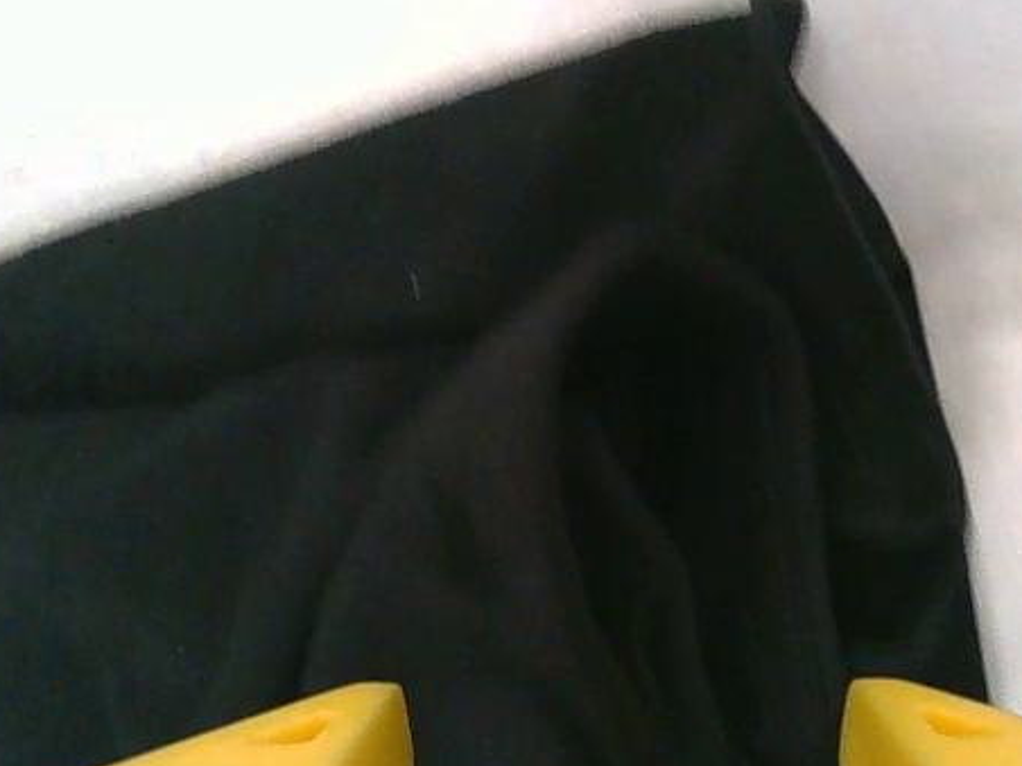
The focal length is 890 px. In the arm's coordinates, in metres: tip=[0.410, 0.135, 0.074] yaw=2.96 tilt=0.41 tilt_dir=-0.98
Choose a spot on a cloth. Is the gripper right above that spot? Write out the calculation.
Cloth: at (516, 403)
Spot straight below the gripper: (717, 554)
Gap right in the image: about -0.032 m
Gap up in the image: about 0.025 m
Image right, in the arm's axes = (cos(yaw), sin(yaw)) = (cos(2.96), sin(2.96)) = (-0.984, 0.181)
Image up, in the arm's axes = (-sin(yaw), cos(yaw)) = (-0.181, -0.984)
Move = gap right * image right + gap up * image up = -0.032 * (-0.984, 0.181) + 0.025 * (-0.181, -0.984) = (0.027, -0.030) m
New position = tip + move = (0.410, 0.135) + (0.027, -0.030) = (0.437, 0.105) m
Length of the move = sqrt(0.027^2 + (-0.030)^2) = 0.040 m
Lined up (within 0.02 m)? 0.040 >= 0.02, so no
